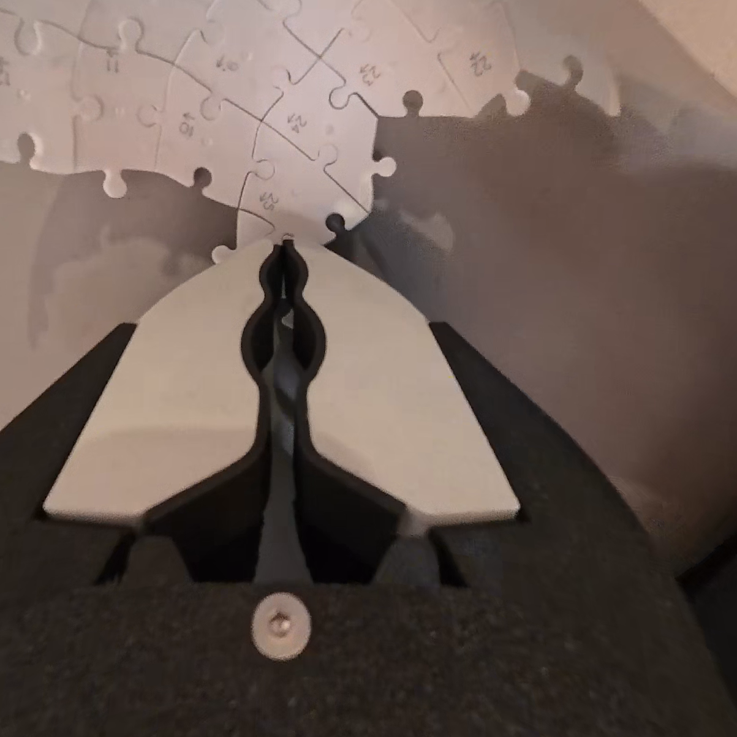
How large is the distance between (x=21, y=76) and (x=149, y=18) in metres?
0.029

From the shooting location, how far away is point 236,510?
73 millimetres

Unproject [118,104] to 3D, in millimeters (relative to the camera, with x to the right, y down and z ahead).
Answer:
(-58, -60, 97)

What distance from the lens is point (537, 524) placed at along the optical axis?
71 millimetres

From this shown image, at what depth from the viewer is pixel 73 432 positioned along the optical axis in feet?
0.229

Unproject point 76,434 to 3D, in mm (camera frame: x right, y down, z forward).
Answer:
(-44, 10, 70)

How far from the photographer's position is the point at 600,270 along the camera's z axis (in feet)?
0.555

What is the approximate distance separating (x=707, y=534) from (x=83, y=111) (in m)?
0.226

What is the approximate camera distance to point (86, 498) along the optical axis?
0.063 meters

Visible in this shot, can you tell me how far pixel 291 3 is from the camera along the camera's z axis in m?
0.098

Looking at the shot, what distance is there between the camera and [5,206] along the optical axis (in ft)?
0.389

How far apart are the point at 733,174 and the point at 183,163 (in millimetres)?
176

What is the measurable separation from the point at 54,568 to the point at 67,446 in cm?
1.8

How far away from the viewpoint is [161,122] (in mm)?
107

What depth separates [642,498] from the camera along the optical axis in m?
0.187

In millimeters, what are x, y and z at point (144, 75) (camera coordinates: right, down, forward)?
(-51, -67, 96)
